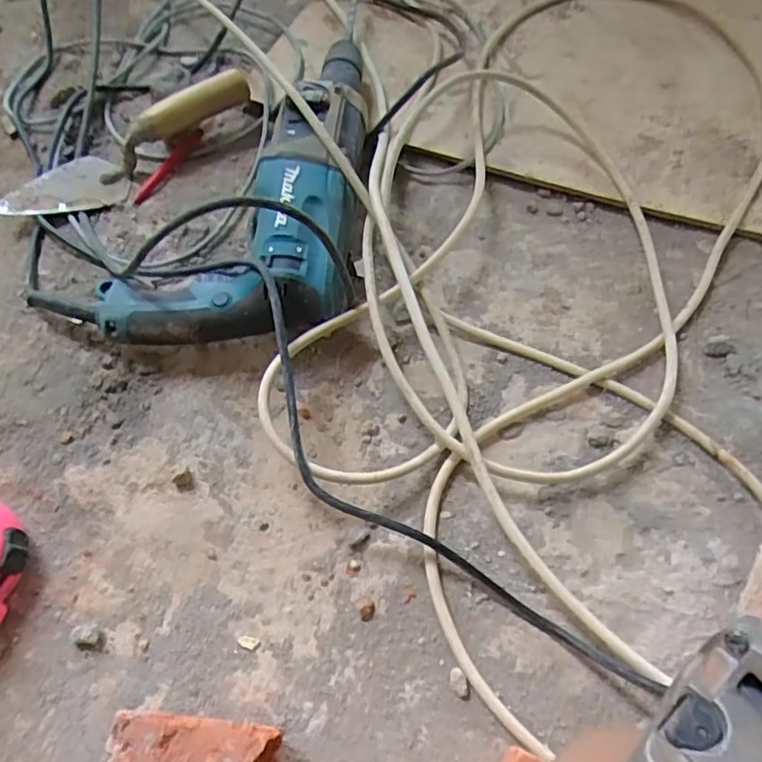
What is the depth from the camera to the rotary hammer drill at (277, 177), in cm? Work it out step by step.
Opposite edges: (27, 303), (354, 42)
True span across the view ~ 39.0 cm
Span in the image = sqrt((354 - 27)**2 + (303 - 42)**2) = 418 px
Focal length ~ 620 px
Distance from the camera = focal length * true span / span in the image = 620 * 39.0 / 418 = 57.8 cm
